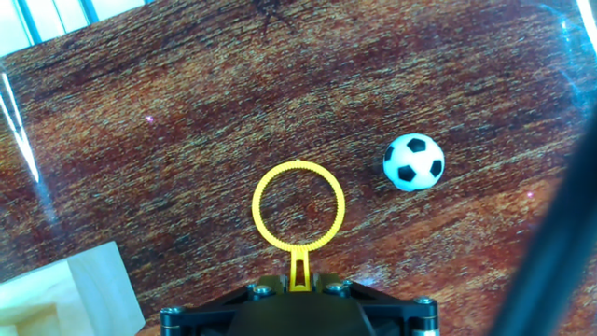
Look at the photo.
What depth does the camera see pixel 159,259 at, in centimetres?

About 26.8 cm

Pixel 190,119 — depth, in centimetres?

About 26.5 cm

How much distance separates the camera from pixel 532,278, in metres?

About 0.269 m

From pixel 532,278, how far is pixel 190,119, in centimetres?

About 23.9 cm

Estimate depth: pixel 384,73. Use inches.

About 10.4 in

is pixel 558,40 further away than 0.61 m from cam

No

